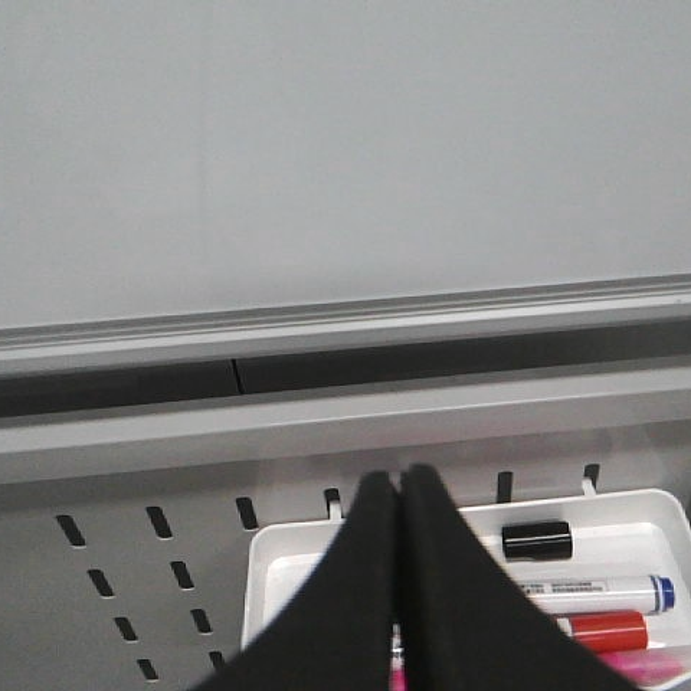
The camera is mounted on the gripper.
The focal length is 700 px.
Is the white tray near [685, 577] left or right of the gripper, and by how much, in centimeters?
right by 14 cm
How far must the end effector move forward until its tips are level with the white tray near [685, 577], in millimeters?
around 186 mm
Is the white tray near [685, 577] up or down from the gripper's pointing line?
down
